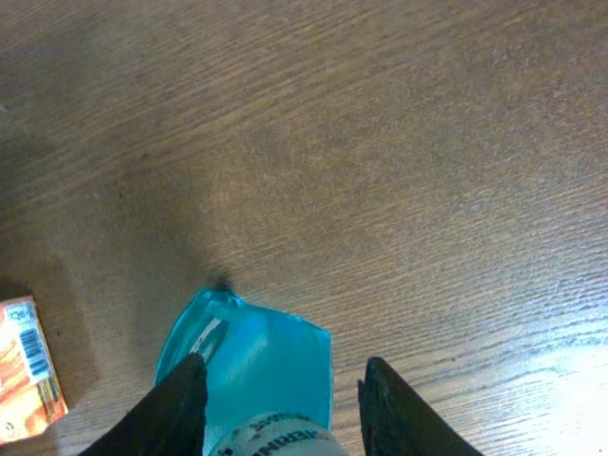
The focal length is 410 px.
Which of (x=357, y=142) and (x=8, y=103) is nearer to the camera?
(x=357, y=142)

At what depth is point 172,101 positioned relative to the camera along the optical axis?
0.231 m

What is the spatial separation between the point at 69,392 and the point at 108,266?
0.081 m

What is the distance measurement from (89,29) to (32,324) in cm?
17.8

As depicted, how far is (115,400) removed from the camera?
0.237m

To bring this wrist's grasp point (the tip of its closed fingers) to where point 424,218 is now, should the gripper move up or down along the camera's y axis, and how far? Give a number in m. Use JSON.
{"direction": "up", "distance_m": 0.039}

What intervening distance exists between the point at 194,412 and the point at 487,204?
7.07 inches

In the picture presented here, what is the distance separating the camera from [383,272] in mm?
217

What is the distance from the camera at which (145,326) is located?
0.234 meters

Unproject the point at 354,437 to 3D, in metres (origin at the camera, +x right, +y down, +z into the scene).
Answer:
(0.026, 0.111, 0.220)

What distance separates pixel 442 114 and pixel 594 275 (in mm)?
107

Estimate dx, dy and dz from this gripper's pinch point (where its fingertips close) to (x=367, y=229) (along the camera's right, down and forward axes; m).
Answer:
(0.039, -0.034, 0.123)

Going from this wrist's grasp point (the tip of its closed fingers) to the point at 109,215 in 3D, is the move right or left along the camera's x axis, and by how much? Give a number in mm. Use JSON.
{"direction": "left", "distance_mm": 110}

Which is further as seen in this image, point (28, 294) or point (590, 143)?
point (28, 294)

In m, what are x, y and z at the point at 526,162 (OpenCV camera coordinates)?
(0.110, -0.032, 0.208)

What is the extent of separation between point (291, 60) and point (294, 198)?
0.075 meters

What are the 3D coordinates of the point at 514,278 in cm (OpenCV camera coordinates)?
(10.5, 2.5, 20.9)

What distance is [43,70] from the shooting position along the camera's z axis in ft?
0.794

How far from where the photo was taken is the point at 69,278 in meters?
0.240

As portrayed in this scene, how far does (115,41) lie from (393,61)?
16.1cm

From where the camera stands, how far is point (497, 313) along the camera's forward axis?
210mm

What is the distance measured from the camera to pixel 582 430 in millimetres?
206

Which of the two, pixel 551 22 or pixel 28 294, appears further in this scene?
pixel 28 294

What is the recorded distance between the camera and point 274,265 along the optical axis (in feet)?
0.736

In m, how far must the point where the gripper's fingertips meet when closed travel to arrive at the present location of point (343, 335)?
0.130
